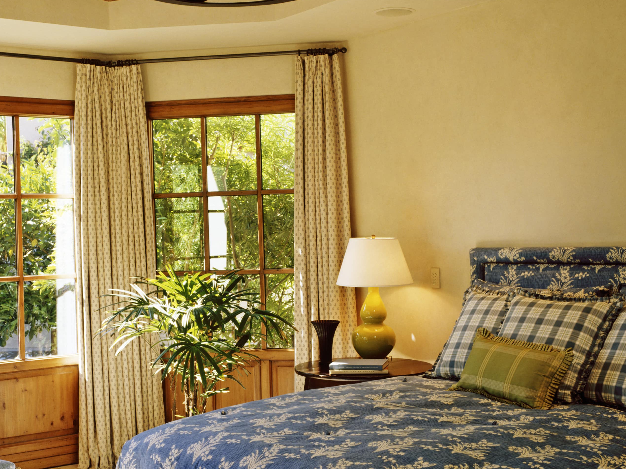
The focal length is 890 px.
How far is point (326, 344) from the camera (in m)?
5.023
